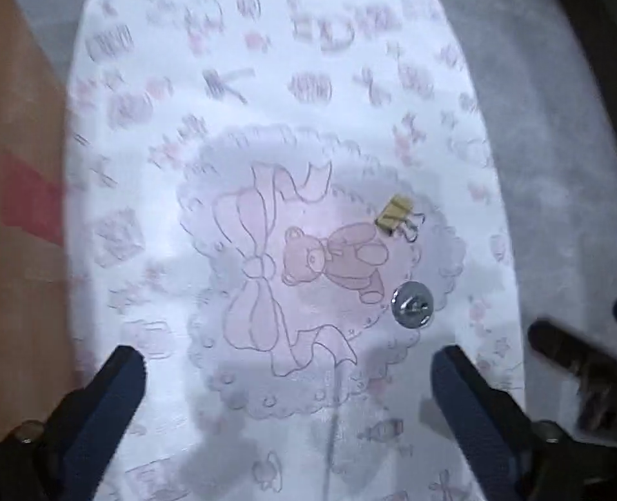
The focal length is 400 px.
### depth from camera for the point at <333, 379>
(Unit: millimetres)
292

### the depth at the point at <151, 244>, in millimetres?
278

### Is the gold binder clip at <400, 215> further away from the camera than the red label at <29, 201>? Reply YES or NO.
YES

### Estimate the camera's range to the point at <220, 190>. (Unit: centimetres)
29.6

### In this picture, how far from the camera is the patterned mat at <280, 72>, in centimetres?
32.4

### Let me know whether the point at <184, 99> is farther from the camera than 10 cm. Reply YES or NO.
YES

